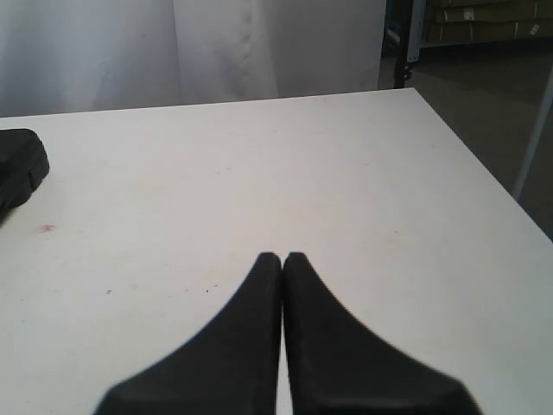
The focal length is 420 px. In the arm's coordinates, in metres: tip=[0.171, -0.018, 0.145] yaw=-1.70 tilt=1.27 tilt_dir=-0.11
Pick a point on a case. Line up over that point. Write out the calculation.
Case: at (17, 173)
Where the gripper would land: below the picture
Gap right in the picture ≈ -0.277 m
Gap up in the picture ≈ 0.296 m
Picture right, in the arm's axes = (cos(yaw), sin(yaw)) = (cos(-1.70), sin(-1.70)) = (-0.129, -0.992)
Picture up, in the arm's axes = (-sin(yaw), cos(yaw)) = (0.992, -0.129)
Move = gap right × picture right + gap up × picture up = -0.277 × (-0.129, -0.992) + 0.296 × (0.992, -0.129) = (0.329, 0.237) m
Goal = tip + move = (0.171, -0.018) + (0.329, 0.237) = (0.500, 0.219) m
Length of the move = √(0.329² + 0.237²) = 0.405 m
Lined up already (within 0.02 m)? 0.405 ≥ 0.02, so no
